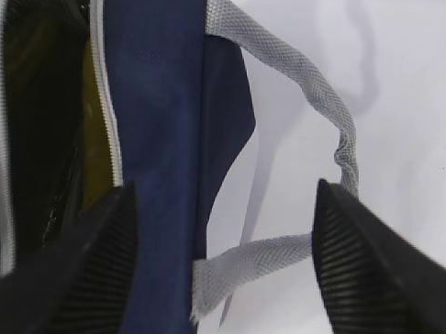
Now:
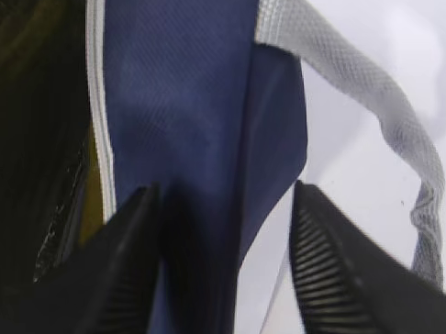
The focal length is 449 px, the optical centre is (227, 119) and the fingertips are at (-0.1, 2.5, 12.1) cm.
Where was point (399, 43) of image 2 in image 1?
[329, 38]
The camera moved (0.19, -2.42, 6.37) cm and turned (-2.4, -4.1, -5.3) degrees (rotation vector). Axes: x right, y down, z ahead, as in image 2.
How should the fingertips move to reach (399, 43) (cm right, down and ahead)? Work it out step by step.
In image 1: (329, 38)
Lens distortion: small
Corrected for the turn = (329, 38) rotated by (2.4, 4.1, 5.3) degrees = (373, 28)
Disparity in x = 373 − 399 = -26 px
Pixels from centre = 373 − 227 = 146 px
Depth = (focal length × move right − pixels from centre × move ahead) / disparity = (449 × 0.19 − 146 × 6.37) / (-26) = (85.31 − 930.02) / (-26) = -844.71 / (-26) = 32.5 cm
Right of the camera = (x − centre x) × depth / focal length = (399 − 227) × 32.5 / 449 = 12.4 cm
Down from the camera = (y − centre y) × depth / focal length = (43 − 119) × 32.5 / 449 = -5.5 cm
From the fingertips = (right, down, depth) − fingertips = (12.4, -5.5, 32.5) − (-0.1, 2.5, 12.1) = (12.5, -8.0, 20.4) cm
Between the fingers? no
